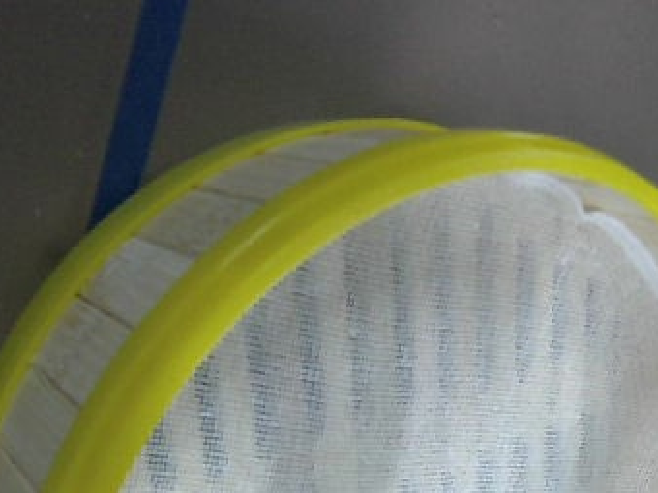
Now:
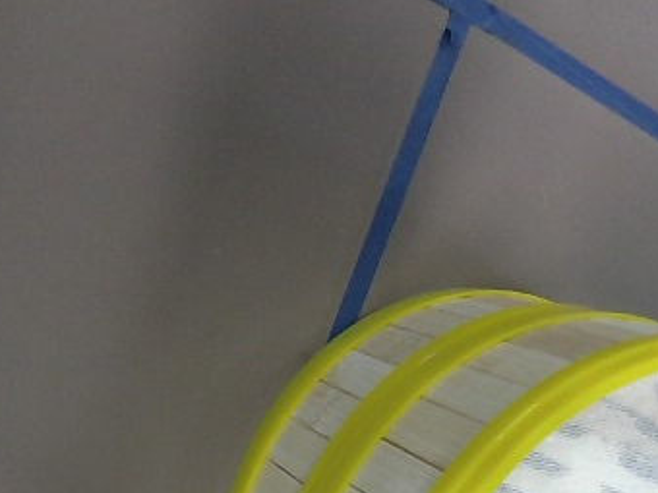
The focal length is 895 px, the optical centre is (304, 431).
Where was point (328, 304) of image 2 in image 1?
[82, 158]
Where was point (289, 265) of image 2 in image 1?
out of view
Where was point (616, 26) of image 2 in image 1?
out of view
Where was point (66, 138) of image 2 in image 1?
out of view
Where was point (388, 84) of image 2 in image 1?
out of view
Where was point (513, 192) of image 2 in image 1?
out of view
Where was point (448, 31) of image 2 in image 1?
out of view
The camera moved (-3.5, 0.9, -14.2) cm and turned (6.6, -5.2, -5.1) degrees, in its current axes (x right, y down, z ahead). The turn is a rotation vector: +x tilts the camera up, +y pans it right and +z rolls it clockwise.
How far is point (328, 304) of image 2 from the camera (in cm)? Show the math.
Same point in image 1: (82, 158)
Lens distortion: small
Corrected for the turn = (82, 158) rotated by (-6.6, 5.2, 5.1) degrees = (191, 257)
Parallax in x = 191 - 328 = -137 px
Pixels from centre = 191 - 304 = -113 px
Depth = (focal length × move right - pixels from centre × move ahead) / parallax = (895 × (-3.5) - (-113) × (-14.2)) / (-137) = (-3132.5 - 1604.6) / (-137) = -4737.1 / (-137) = 34.6 cm
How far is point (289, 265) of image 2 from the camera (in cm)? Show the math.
Same point in image 1: out of view, so can't triangulate
Depth ≈ 33.9 cm
